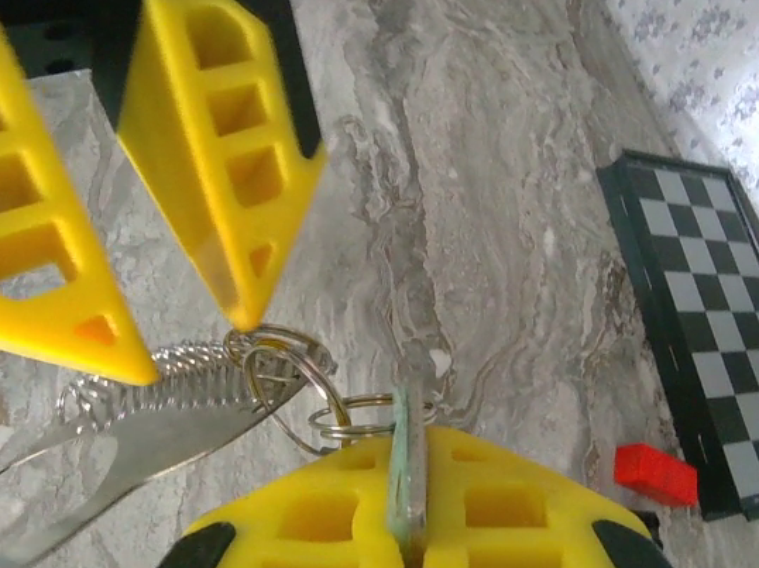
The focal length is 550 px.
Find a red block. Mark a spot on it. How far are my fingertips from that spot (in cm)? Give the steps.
Where the fingertips would meet: pixel (411, 459), depth ≈ 9.3 cm
Red block: pixel (646, 470), depth ≈ 43.0 cm
Ahead = object depth - fingertip depth = 43.0 - 9.3 = 33.7 cm
Right of the fingertips ≈ 18.9 cm
Down from the fingertips ≈ 13.7 cm
Straight-line distance = sqrt(ahead^2 + right^2 + down^2) = sqrt(33.7^2 + 18.9^2 + 13.7^2) = 41.0 cm
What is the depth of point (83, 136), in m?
0.37
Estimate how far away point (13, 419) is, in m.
0.29
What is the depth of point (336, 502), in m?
0.07
